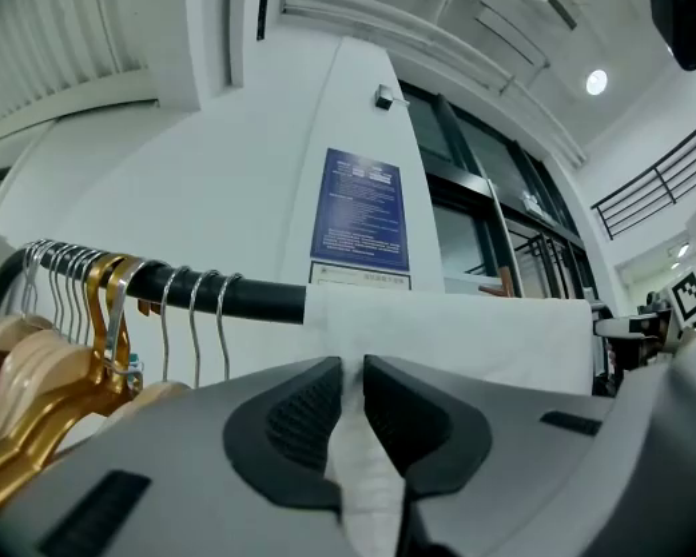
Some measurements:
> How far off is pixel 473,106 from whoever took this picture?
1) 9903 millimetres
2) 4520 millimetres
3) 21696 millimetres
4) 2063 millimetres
4)
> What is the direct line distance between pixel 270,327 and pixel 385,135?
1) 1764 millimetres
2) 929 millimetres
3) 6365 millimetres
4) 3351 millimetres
2)
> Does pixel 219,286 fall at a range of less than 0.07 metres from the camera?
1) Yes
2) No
2)
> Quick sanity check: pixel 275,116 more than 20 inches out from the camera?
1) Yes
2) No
1)
